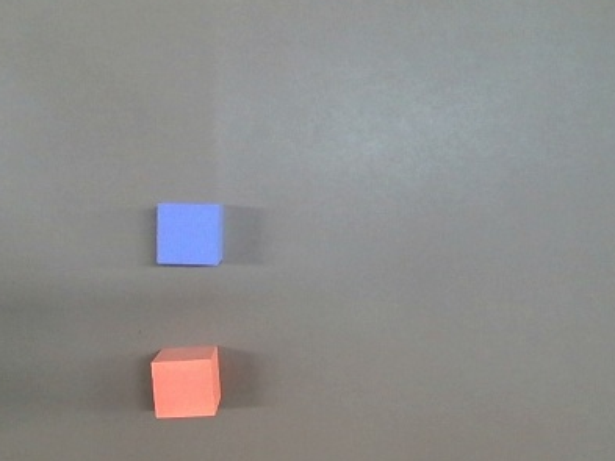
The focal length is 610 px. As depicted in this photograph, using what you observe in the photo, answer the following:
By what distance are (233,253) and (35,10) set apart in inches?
12.87

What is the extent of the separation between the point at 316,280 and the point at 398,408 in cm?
17.5

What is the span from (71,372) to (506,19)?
60.6 centimetres

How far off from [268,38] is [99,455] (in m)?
0.502

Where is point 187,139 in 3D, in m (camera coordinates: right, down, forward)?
(-0.129, -0.096, 0.650)

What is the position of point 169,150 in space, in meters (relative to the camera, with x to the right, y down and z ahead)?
(-0.147, -0.084, 0.650)

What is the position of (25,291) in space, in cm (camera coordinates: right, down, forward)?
(-31.3, 6.8, 65.4)

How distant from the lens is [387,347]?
0.675 metres

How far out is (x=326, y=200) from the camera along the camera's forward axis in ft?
2.168

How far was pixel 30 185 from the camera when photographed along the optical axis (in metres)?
0.646

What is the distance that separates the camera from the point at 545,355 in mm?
683

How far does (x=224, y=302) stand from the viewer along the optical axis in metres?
0.664

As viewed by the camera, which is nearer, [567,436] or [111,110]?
[111,110]

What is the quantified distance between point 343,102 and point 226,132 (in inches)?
5.03

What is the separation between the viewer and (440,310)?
2.213 feet

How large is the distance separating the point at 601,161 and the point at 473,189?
0.461 feet

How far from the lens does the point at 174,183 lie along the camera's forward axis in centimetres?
65.2

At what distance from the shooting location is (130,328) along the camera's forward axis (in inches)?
26.05

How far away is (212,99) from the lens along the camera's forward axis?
2.127 ft
